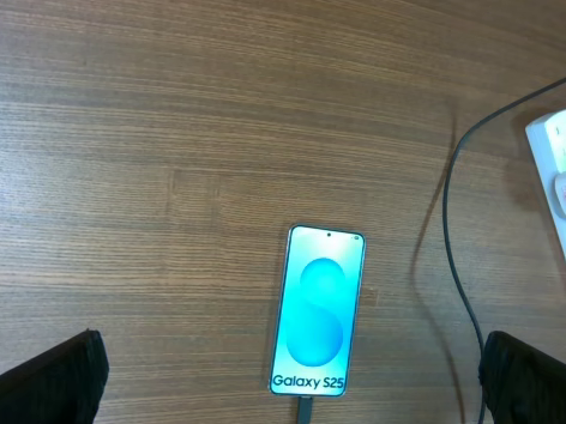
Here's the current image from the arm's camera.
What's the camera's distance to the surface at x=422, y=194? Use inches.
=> Its depth is about 14.7 inches.
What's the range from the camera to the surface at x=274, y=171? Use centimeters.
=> Looks like 34.1 centimeters.
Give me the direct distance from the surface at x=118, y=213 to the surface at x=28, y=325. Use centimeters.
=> 10.5 centimeters
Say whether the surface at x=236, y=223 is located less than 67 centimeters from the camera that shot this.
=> yep
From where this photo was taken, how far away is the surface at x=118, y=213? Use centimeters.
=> The depth is 31.2 centimeters.
